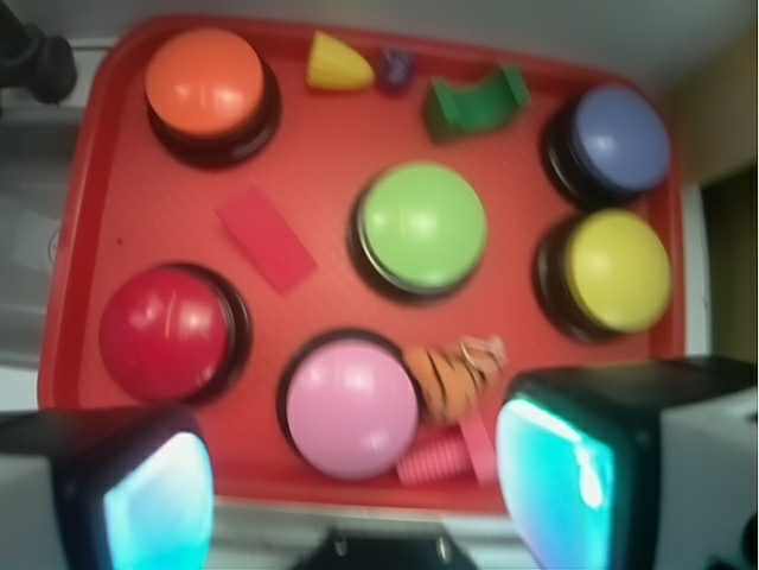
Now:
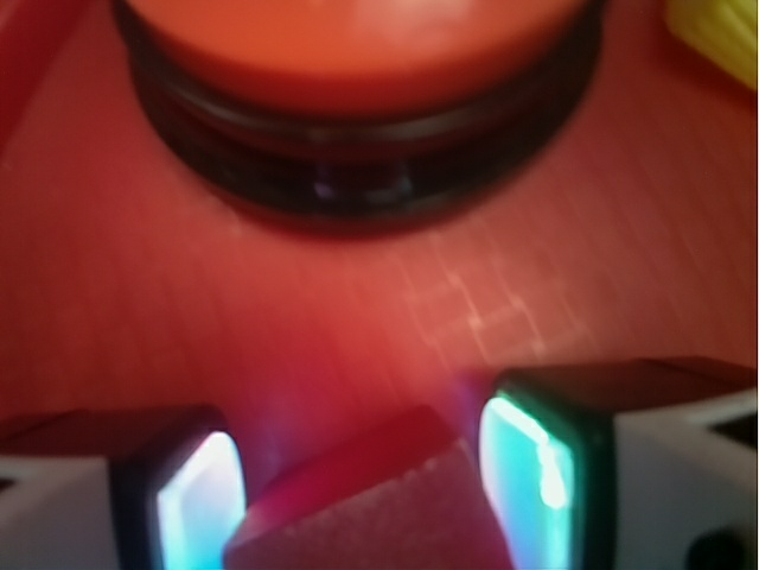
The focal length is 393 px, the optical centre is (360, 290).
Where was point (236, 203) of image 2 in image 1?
[198, 165]
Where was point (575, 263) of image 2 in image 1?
[292, 159]
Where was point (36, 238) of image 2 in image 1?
[135, 191]
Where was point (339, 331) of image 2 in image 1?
[234, 192]
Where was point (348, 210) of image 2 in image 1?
[227, 159]
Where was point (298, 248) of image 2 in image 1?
[217, 174]
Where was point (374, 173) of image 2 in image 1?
[230, 148]
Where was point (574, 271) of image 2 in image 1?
[292, 161]
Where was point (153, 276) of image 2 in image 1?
[178, 192]
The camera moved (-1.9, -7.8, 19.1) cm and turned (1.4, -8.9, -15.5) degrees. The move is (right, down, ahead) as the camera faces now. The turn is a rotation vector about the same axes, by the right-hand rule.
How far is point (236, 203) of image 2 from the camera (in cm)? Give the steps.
Match in image 1: (198, 165)
Lens distortion: small
With the camera's turn undone = (198, 165) rotated by (-1.4, 8.9, 15.5) degrees = (301, 152)
Shift in x = 301 − 236 = 65 px
Pixels from centre = 301 − 360 = -59 px
Depth = (focal length × move right − pixels from centre × move ahead) ÷ shift = (393 × (-1.9) − (-59) × 19.1) ÷ 65 = (-746.7 − (-1126.9)) ÷ 65 = 380.2 ÷ 65 = 5.8 cm
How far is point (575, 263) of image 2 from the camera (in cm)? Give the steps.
Match in image 1: (292, 159)
Lens distortion: small
With the camera's turn undone = (292, 159) rotated by (-1.4, 8.9, 15.5) degrees = (389, 165)
Shift in x = 389 − 575 = -186 px
Pixels from centre = 389 − 360 = 29 px
Depth = (focal length × move right − pixels from centre × move ahead) ÷ shift = (393 × (-1.9) − 29 × 19.1) ÷ (-186) = (-746.7 − 553.9) ÷ (-186) = -1300.6 ÷ (-186) = 7.0 cm
